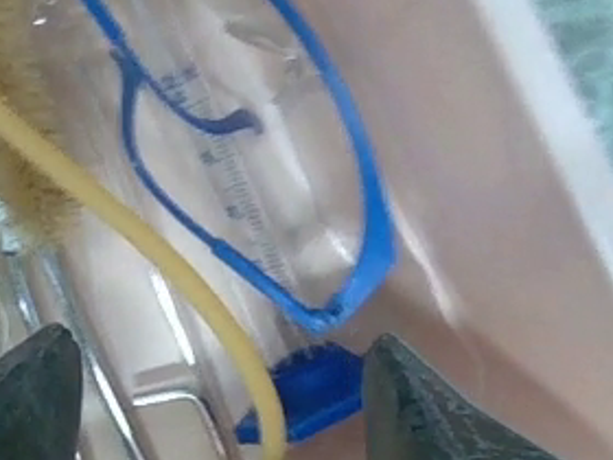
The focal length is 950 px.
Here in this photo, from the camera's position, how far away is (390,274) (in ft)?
1.042

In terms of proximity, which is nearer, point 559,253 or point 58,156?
point 559,253

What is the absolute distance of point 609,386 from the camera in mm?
230

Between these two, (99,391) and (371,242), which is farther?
(99,391)

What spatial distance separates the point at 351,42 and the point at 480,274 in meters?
0.073

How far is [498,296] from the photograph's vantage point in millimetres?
264

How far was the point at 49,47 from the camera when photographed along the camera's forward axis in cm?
28.2

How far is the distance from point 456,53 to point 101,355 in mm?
171

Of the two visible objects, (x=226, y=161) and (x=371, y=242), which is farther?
(x=226, y=161)

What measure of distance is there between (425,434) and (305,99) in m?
0.218

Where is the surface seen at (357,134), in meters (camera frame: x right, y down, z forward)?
(0.014, -0.027, 0.271)

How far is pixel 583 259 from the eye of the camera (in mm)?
206

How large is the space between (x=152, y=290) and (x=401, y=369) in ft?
0.684

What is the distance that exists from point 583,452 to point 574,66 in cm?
15.7

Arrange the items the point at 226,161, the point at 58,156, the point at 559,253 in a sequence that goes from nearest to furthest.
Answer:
the point at 559,253 → the point at 58,156 → the point at 226,161

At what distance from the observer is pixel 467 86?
20.8 cm

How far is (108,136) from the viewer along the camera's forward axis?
307 mm

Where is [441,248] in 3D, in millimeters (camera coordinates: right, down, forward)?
(39, 5, 281)

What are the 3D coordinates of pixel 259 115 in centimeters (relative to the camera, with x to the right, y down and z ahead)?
(-1.6, -3.8, 31.6)

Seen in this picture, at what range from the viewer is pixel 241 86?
0.312m

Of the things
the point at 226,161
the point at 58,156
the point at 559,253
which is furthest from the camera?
the point at 226,161

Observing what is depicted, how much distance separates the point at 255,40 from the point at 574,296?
0.444ft

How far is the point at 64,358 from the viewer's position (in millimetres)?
130
